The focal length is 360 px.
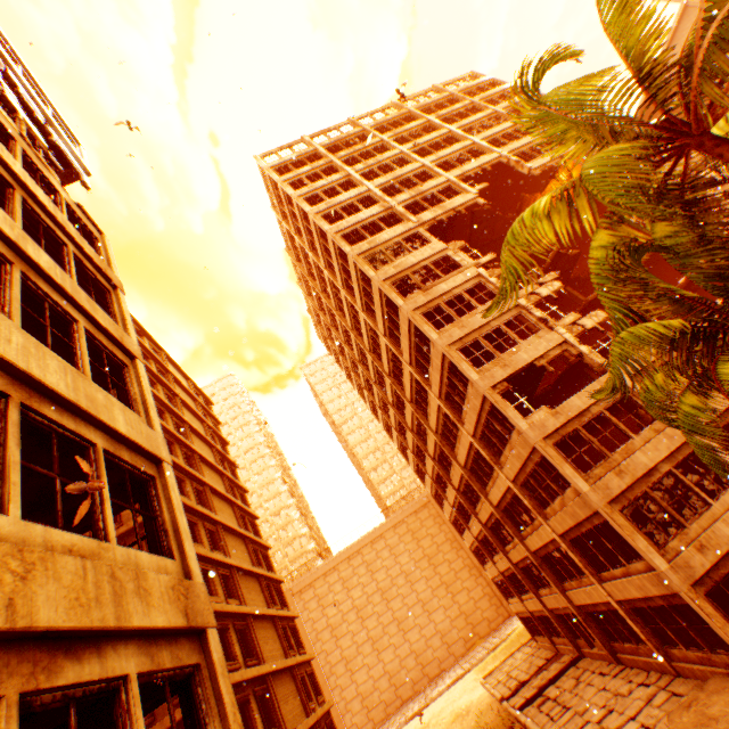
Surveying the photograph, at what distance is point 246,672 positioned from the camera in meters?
17.2

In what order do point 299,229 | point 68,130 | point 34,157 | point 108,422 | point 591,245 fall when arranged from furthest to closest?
1. point 299,229
2. point 68,130
3. point 34,157
4. point 591,245
5. point 108,422

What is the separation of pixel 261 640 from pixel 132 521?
34.0 feet

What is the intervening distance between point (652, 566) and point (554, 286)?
43.5 feet

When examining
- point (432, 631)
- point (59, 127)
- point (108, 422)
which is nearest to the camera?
point (108, 422)

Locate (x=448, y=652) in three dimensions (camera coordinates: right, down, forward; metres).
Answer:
(10.60, 36.42, 46.16)

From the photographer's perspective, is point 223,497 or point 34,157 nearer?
point 34,157

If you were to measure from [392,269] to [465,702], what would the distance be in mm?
35564

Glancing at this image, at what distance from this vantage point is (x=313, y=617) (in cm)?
4997

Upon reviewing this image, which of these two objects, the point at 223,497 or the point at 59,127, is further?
the point at 223,497

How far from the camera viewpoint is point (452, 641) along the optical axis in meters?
46.7

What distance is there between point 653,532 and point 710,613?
8.09 meters

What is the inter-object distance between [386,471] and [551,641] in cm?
4462

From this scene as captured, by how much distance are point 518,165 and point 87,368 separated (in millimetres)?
30036

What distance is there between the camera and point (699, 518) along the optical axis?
1263cm

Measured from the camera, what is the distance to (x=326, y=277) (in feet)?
103

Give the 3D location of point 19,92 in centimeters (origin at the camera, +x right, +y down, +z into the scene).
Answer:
(-1147, -904, 1213)

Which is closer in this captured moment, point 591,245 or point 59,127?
point 591,245

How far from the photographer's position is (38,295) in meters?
6.25

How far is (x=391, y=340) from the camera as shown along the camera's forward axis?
24.8m

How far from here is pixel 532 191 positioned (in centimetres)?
3312

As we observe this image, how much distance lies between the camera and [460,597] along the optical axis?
49.3 m

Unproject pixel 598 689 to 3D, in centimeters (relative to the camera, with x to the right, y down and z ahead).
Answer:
(1094, 1520, 1703)
